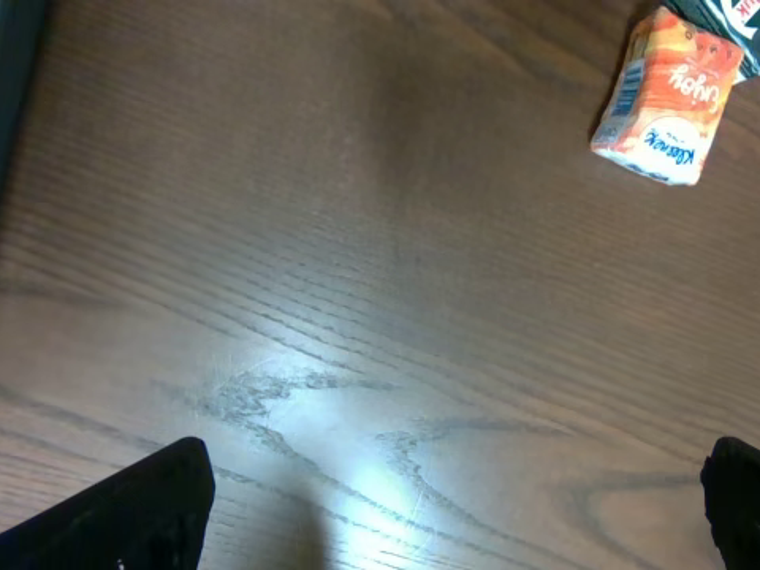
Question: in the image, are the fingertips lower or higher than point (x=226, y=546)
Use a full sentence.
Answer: In the image, the fingertips appear higher than point (x=226, y=546).

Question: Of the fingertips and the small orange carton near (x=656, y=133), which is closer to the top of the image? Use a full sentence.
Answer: The small orange carton near (x=656, y=133) is nearer the top of the image than the fingertips.

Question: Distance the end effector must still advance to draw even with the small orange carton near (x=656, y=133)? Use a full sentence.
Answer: For the fingertips to be even with the small orange carton near (x=656, y=133), the arm must advance 188mm.

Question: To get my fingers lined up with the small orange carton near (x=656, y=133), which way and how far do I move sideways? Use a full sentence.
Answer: Measured left/right from the fingertips, the small orange carton near (x=656, y=133) sits 100mm to the right.

